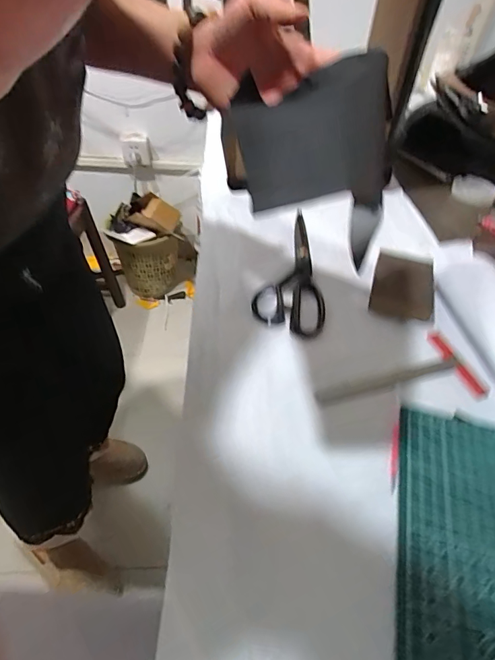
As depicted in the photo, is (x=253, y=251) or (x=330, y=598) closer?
(x=330, y=598)

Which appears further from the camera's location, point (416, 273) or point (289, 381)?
point (416, 273)

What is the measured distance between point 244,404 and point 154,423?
0.849 meters

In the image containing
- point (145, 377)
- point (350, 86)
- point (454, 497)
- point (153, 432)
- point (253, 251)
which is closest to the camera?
point (350, 86)

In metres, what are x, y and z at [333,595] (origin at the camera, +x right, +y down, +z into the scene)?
(0.058, 0.179, 0.292)

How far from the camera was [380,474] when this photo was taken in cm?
34.6

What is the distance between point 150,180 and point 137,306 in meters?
0.456

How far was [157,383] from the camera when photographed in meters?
1.282

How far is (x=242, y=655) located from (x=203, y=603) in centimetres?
3.8

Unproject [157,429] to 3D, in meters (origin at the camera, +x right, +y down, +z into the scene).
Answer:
(-0.244, 0.267, 1.154)

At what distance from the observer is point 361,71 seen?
0.931 feet

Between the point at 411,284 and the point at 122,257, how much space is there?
1.117 meters

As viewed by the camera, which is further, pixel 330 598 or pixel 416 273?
pixel 416 273

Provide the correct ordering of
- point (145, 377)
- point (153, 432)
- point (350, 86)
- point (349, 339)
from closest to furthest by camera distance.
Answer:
point (350, 86)
point (349, 339)
point (153, 432)
point (145, 377)

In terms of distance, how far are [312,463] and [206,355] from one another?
15.4 cm

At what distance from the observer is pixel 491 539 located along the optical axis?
0.312m

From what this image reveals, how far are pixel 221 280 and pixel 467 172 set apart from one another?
56.0 centimetres

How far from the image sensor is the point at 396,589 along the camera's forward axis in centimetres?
29.2

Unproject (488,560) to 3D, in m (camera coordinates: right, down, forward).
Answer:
(0.172, 0.163, 0.301)

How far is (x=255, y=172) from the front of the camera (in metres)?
0.239

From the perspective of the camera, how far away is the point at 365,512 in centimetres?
32.7

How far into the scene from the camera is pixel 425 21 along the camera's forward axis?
20.77 inches

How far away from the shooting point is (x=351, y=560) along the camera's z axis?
305mm
